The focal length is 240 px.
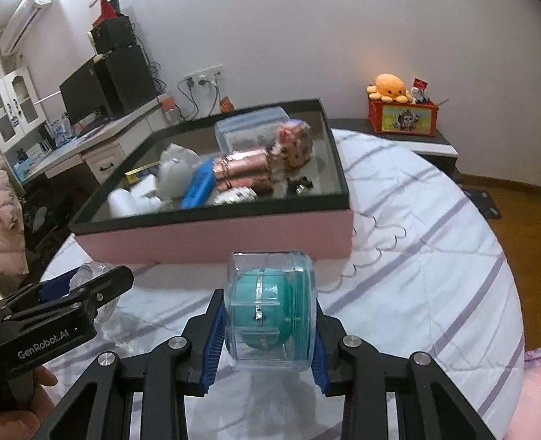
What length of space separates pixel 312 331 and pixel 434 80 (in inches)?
56.00

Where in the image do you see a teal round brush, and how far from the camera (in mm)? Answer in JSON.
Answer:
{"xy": [267, 309], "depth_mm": 91}

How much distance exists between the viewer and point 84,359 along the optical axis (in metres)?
0.139

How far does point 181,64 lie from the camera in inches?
43.38

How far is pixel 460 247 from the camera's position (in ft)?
0.512

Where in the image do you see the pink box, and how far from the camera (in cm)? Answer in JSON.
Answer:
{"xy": [220, 238], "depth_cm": 17.6}

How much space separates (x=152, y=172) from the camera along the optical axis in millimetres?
306

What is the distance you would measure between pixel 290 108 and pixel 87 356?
0.383m

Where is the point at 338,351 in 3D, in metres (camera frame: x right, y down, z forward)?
(0.023, 0.044, 0.072)

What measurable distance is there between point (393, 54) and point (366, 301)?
1282 mm

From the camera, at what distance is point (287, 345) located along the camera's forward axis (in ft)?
0.288

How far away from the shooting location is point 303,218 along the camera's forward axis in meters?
0.157

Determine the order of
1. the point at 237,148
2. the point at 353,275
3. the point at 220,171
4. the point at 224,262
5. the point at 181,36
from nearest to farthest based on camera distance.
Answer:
the point at 353,275 < the point at 224,262 < the point at 220,171 < the point at 237,148 < the point at 181,36

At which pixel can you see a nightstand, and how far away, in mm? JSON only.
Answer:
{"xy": [405, 140], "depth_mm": 928}

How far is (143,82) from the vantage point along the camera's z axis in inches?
41.22

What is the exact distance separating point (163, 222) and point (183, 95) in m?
1.351

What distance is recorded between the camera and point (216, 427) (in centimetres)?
10.1

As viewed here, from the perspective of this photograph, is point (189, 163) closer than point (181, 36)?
Yes

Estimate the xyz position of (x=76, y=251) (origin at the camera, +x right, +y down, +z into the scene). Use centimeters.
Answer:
(-26.7, 3.8, 25.3)

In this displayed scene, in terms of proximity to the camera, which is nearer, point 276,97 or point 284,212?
point 284,212
